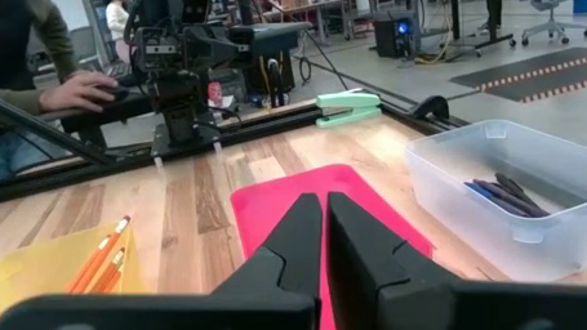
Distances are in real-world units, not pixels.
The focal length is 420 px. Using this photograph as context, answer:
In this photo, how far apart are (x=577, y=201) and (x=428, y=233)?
0.137 metres

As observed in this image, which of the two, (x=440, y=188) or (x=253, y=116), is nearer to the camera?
(x=440, y=188)

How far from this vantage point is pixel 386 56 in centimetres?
509.1

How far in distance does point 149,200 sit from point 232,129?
0.243 meters

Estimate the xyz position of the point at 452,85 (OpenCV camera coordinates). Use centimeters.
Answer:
(136.1, -68.3, 360.5)

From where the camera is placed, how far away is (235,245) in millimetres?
456

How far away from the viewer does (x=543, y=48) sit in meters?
4.255

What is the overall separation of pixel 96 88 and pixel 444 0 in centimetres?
456.4

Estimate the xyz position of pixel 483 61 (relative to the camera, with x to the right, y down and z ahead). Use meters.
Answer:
(1.897, -1.042, 4.193)

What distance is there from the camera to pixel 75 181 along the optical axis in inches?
28.09

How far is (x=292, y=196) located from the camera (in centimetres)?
44.0

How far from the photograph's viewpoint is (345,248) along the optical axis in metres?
0.084

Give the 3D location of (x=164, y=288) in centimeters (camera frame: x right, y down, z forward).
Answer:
(-12.5, 11.9, 40.7)

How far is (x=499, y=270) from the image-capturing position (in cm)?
35.0

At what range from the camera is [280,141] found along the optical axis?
0.735m

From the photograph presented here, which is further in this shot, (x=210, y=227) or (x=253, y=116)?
(x=253, y=116)

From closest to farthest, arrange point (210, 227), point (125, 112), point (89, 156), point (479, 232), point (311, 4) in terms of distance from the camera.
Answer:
point (479, 232) → point (210, 227) → point (89, 156) → point (125, 112) → point (311, 4)

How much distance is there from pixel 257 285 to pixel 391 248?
0.026 meters

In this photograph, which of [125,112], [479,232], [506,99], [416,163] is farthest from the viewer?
[506,99]

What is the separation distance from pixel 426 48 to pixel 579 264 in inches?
193.27

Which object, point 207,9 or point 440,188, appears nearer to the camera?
point 440,188

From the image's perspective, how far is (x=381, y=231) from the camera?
82 millimetres

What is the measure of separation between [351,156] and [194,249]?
27.0cm
